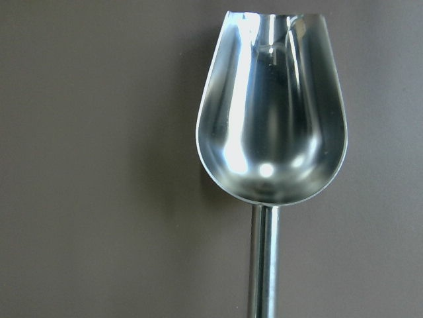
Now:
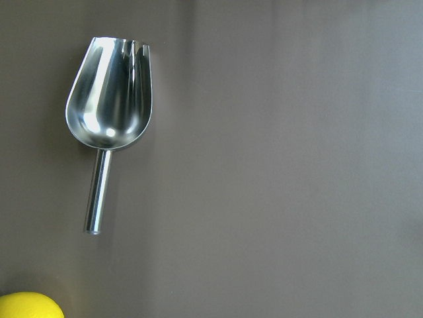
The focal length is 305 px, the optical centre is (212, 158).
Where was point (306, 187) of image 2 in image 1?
out of view
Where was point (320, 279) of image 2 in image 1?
out of view
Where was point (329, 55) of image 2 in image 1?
out of view
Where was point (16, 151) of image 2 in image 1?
[107, 206]
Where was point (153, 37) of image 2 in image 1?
[313, 6]
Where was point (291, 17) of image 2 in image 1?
out of view
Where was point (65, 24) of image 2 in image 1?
[169, 0]
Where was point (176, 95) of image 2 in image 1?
[357, 97]
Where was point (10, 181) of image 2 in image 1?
[101, 253]
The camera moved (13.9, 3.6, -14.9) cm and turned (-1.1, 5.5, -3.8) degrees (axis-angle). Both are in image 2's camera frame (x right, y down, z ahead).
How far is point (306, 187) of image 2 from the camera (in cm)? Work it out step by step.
Match in image 1: out of view, so can't triangulate
Estimated depth: about 39.8 cm
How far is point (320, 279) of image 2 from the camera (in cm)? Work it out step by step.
Match in image 1: out of view, so can't triangulate
Estimated depth: about 39.8 cm
